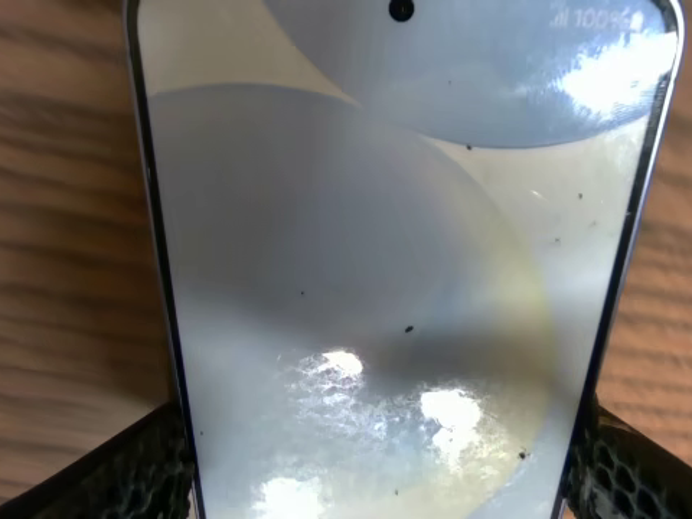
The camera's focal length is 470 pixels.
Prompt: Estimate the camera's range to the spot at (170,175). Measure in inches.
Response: 3.0

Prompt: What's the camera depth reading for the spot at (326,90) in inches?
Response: 2.7

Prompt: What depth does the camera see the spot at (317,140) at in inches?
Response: 2.8

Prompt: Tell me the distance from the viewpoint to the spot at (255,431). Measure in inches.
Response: 3.6

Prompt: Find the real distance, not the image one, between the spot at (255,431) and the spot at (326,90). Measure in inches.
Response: 2.5

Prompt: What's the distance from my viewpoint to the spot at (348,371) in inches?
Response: 3.3

